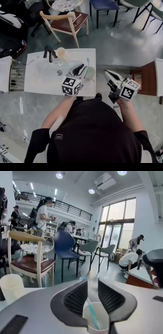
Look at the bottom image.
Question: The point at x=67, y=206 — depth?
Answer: Roughly 514.4cm from the viewpoint.

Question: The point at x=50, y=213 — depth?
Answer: Roughly 478.3cm from the viewpoint.

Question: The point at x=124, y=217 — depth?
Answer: Roughly 336.9cm from the viewpoint.

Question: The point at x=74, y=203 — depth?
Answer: Roughly 519.6cm from the viewpoint.

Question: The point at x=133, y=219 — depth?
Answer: Roughly 279.0cm from the viewpoint.

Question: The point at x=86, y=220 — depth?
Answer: Roughly 605.0cm from the viewpoint.

